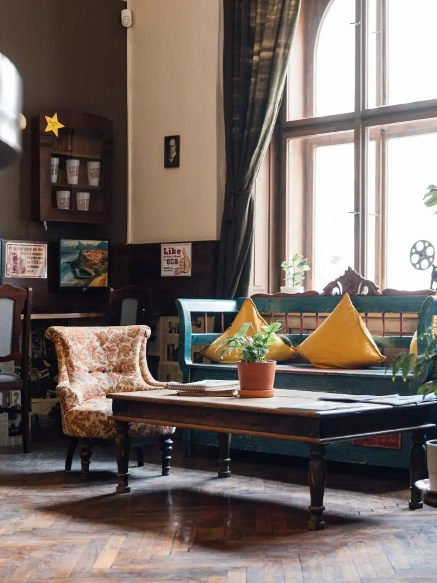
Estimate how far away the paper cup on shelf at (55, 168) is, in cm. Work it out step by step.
Opposite edges: (55, 156), (55, 183)
Actual size ≈ 21.8 cm
Apparent size = 183 - 156 = 27 px
Focal length ≈ 880 px
Depth = focal length × actual size / apparent size = 880 × 21.8 / 27 = 710.5 cm
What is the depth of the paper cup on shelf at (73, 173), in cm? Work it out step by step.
Opposite edges: (72, 158), (72, 185)
Actual size ≈ 20.9 cm
Apparent size = 185 - 158 = 27 px
Depth = focal length × actual size / apparent size = 880 × 20.9 / 27 = 681.2 cm
